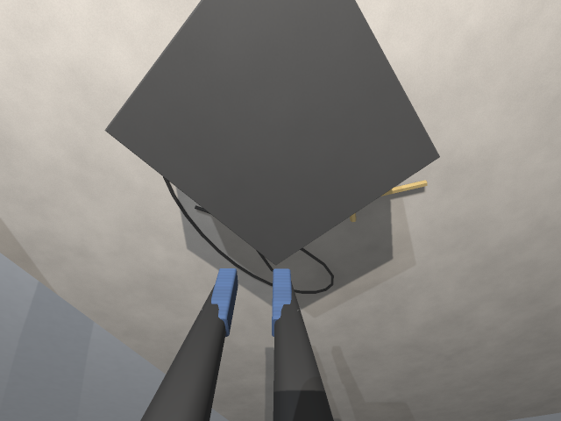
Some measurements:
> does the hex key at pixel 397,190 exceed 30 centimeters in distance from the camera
no
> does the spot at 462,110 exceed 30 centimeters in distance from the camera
no
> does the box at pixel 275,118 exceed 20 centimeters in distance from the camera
no
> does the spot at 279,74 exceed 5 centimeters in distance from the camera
yes
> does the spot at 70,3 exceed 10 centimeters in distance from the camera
yes
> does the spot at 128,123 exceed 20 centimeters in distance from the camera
no
